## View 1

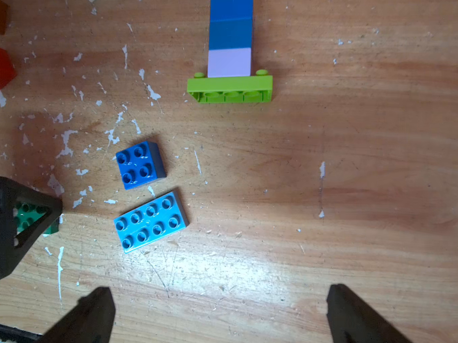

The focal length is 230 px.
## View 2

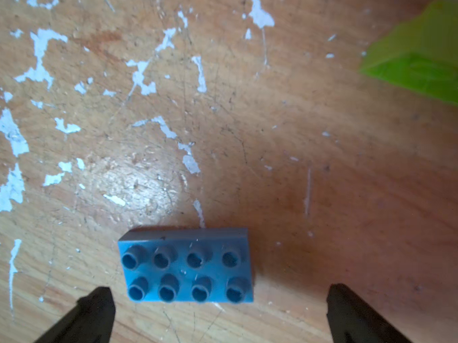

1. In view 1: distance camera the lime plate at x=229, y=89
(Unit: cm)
Looks like 16.8 centimeters.
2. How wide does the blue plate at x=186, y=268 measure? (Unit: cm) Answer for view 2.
Around 3.4 centimeters, I'd say.
